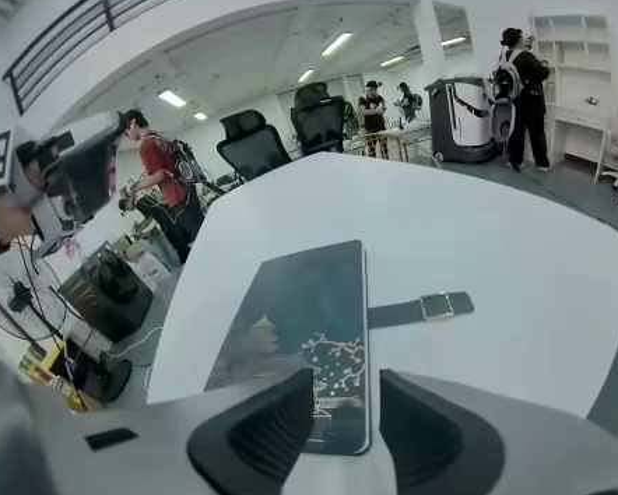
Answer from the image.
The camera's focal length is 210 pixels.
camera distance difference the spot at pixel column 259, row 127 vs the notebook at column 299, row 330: 130.3 centimetres
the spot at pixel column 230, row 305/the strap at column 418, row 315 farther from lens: the spot at pixel column 230, row 305
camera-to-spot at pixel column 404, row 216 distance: 29.4 centimetres
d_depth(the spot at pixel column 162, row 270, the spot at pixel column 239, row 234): 223.2 centimetres
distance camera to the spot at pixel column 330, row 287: 21.4 centimetres
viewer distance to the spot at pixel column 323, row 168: 73.1 centimetres
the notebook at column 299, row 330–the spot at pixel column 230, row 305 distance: 13.8 centimetres
